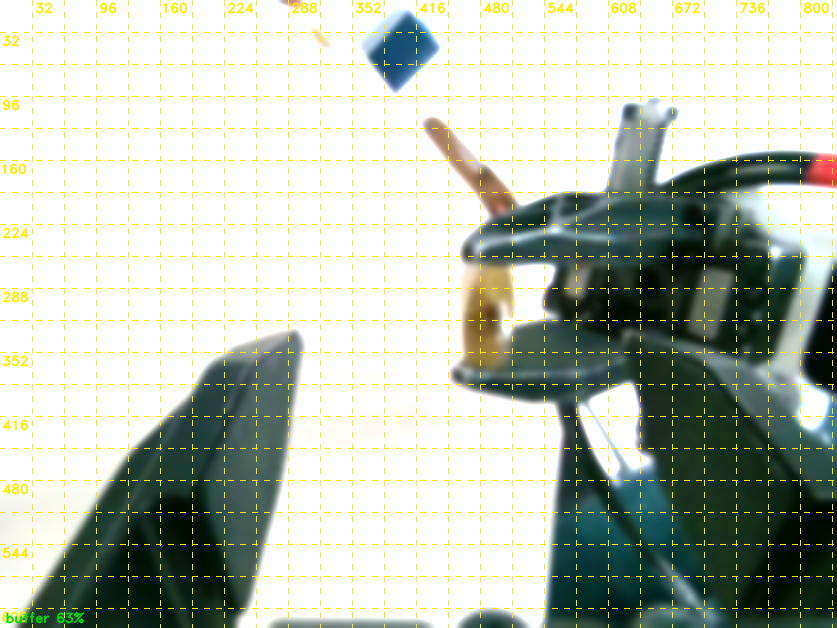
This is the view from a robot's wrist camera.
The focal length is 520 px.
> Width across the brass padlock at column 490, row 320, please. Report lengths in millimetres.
12 millimetres
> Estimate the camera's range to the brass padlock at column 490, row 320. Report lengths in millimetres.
113 millimetres
